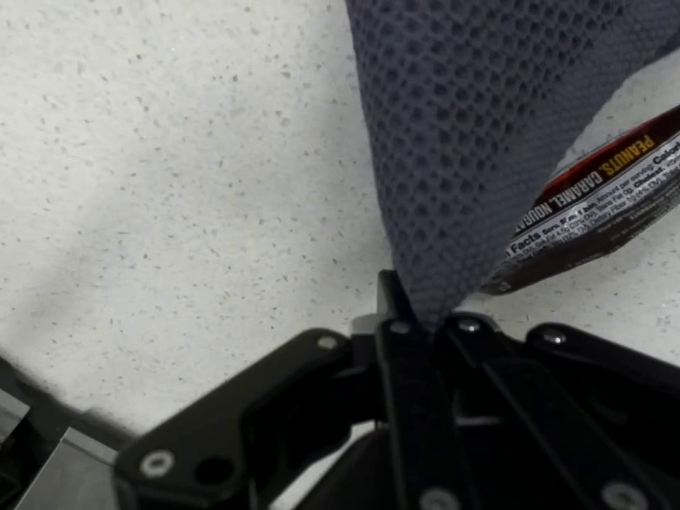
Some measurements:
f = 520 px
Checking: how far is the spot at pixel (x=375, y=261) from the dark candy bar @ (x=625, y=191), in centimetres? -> 10.9 centimetres.
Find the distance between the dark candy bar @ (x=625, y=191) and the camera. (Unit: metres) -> 0.206 metres.
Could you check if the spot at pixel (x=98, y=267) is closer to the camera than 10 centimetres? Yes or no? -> No.
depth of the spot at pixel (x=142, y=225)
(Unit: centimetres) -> 24.6 centimetres.
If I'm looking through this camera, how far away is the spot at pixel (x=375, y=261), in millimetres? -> 255 millimetres.
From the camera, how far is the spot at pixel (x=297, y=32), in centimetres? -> 19.9 centimetres.
